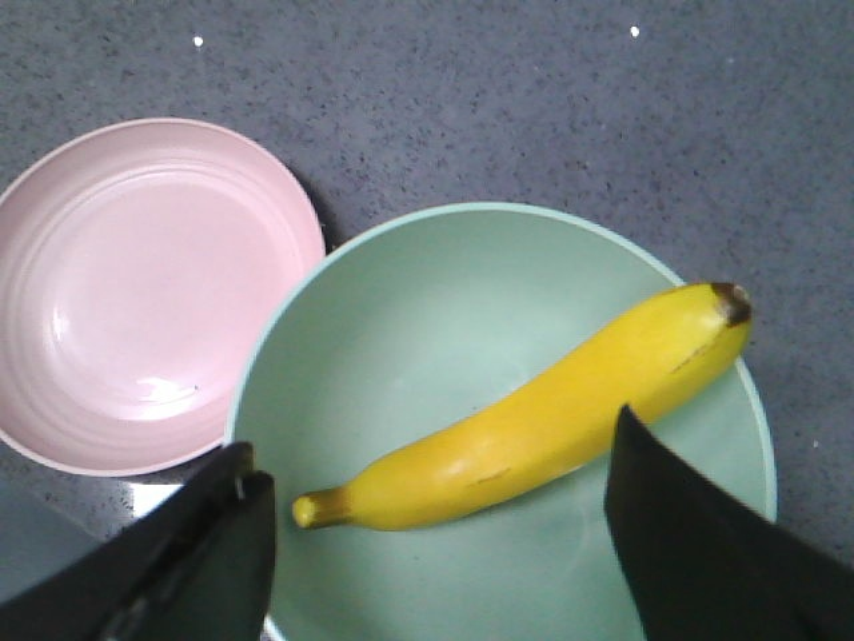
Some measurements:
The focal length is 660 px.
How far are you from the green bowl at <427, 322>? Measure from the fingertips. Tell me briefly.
Something like 20.3 centimeters.
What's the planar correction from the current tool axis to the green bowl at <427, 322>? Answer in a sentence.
The gripper should go 0.2 centimeters to the left and 4.9 centimeters down.
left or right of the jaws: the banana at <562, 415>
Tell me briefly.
From what I can see, right.
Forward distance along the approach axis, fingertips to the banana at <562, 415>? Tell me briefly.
13.2 centimeters along the approach axis.
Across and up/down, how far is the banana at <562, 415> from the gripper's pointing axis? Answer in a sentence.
In the end effector's frame, pointing the fingers straight at the banana at <562, 415> calls for a shift of 5.1 centimeters to the right and 6.2 centimeters down.
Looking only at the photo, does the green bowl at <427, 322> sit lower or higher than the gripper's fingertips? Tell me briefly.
The green bowl at <427, 322> is higher in the photo.
